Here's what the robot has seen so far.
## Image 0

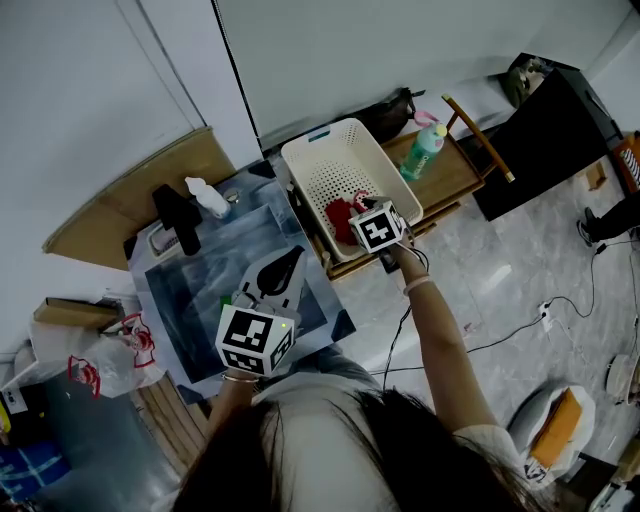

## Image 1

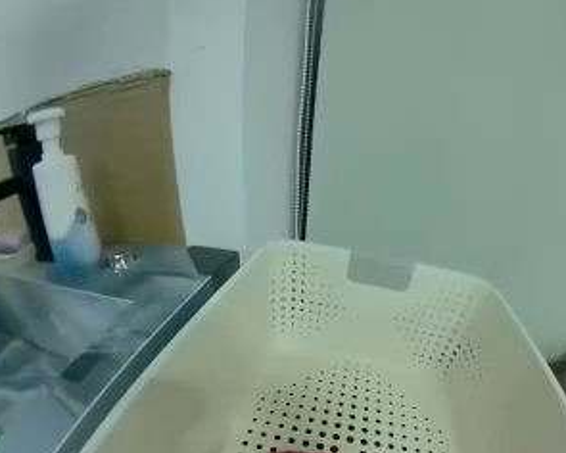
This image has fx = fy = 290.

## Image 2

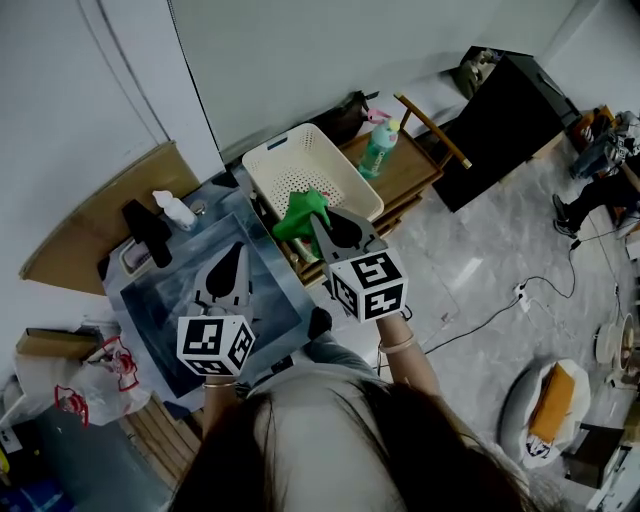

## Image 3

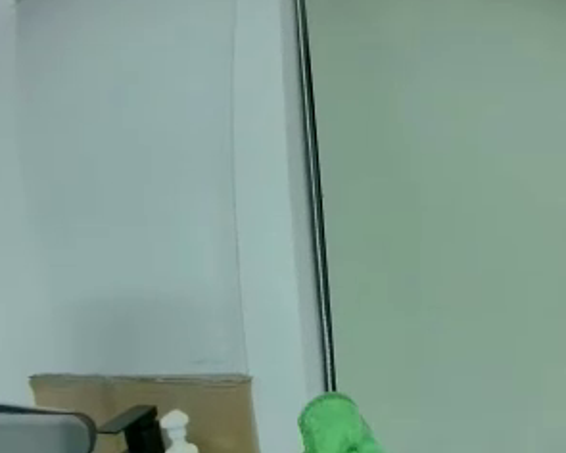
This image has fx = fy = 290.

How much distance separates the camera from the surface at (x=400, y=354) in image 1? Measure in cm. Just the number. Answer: 30.9
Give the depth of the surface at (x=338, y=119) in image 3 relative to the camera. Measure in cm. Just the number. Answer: 72.7
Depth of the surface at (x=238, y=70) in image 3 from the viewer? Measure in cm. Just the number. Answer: 57.1
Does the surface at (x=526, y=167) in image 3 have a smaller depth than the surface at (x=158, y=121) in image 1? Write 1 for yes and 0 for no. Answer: 0
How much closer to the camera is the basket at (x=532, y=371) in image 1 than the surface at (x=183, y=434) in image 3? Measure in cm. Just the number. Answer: 17.0
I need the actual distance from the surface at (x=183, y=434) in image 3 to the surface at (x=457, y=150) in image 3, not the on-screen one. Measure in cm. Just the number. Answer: 80.7
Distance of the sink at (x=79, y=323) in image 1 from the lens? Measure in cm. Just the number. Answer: 22.0
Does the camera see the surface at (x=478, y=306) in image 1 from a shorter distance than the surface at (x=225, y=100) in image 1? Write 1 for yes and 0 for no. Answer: 1
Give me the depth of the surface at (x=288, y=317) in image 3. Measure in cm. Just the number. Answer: 43.1
